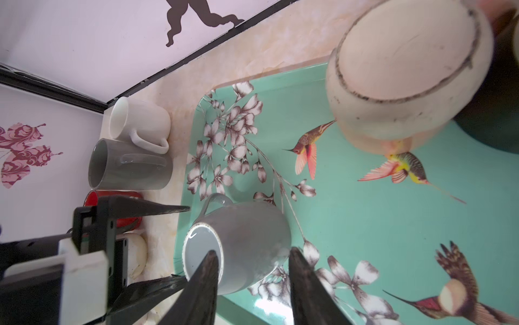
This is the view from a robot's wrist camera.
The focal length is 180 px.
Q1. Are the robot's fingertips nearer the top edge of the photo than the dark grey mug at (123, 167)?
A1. no

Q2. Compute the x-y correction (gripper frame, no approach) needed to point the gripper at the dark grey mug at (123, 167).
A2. 8.6 inches to the left and 2.5 inches down

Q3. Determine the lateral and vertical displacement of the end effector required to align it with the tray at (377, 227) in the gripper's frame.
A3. 4.8 inches to the right and 1.9 inches down

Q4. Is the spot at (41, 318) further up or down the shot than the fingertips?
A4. down

